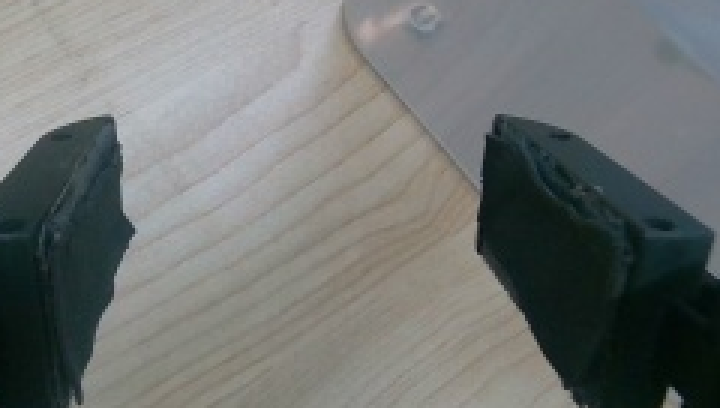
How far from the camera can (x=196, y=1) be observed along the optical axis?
211 millimetres

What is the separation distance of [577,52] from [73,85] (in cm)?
14.2

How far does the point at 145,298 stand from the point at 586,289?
0.124 m

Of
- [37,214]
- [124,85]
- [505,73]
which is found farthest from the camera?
[124,85]

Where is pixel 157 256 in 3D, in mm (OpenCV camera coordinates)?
(-57, 15, 179)

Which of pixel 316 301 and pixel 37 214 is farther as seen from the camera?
pixel 316 301

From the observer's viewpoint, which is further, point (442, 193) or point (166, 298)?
point (442, 193)

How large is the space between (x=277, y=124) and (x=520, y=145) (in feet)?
0.369

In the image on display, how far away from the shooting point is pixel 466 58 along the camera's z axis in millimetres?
181

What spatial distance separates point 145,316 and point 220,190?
0.139ft

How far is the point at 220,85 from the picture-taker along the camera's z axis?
20.2 cm

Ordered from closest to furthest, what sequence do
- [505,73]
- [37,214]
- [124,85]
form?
1. [37,214]
2. [505,73]
3. [124,85]

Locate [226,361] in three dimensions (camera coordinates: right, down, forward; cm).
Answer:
(-3.6, 4.2, 17.4)

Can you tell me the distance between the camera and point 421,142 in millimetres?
212

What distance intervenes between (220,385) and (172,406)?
0.044ft

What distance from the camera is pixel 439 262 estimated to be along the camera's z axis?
0.199 metres

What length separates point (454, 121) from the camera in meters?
0.199

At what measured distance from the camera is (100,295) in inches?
3.58

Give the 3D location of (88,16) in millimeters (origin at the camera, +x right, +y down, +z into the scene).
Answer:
(-89, -61, 200)

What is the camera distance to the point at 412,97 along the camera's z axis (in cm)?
20.8

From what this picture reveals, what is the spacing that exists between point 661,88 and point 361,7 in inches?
3.77

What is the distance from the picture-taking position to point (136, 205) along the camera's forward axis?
0.182 metres

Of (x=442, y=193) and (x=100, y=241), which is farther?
(x=442, y=193)
